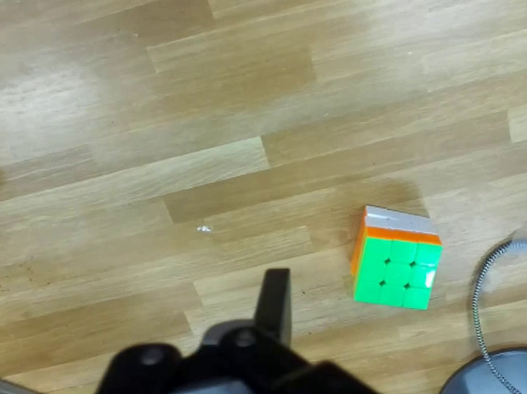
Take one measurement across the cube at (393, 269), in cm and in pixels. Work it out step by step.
True size ≈ 7.3 cm
Edge pixels: (386, 305), (405, 213)
Size in pixels = √((405 - 386)² + (305 - 213)²) = 94 px
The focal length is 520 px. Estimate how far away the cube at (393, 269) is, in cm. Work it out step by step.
Depth = focal length × true size / size in pixels = 520 × 7.3 / 94 = 40.4 cm
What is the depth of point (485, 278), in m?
0.443
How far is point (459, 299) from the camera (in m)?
0.451
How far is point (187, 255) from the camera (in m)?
0.429
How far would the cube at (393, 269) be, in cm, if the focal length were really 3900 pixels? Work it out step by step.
Depth = focal length × true size / size in pixels = 3900 × 7.3 / 94 = 302.9 cm
